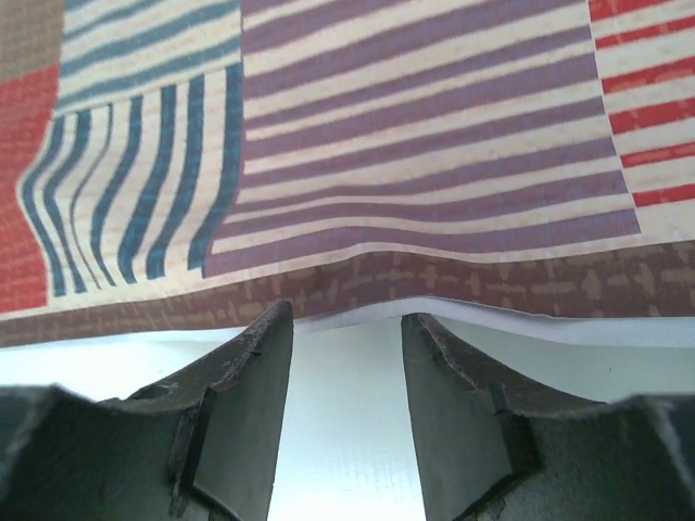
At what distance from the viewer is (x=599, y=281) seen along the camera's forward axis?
0.494 ft

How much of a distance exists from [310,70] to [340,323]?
0.418 feet

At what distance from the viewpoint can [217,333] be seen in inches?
7.68

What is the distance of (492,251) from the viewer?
164 millimetres

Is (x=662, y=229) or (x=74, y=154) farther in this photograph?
(x=74, y=154)

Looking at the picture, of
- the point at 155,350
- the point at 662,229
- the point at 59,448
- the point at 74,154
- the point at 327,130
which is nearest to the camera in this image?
the point at 59,448

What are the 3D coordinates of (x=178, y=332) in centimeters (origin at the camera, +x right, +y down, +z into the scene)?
(-8.3, 3.5, 20.4)

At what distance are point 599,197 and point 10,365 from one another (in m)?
0.336

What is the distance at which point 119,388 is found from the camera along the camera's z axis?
0.229m

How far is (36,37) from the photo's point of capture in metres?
0.302

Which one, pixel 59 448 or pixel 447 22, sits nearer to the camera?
pixel 59 448

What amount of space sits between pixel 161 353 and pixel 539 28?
9.18 inches

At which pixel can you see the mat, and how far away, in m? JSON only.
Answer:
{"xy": [413, 130], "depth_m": 0.186}

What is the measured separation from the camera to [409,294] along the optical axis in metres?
0.166

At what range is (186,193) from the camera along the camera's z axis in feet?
0.735

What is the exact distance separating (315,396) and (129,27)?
0.257 meters

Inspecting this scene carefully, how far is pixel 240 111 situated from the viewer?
0.223 metres

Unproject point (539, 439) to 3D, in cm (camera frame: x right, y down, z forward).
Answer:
(2.1, 2.0, 4.6)
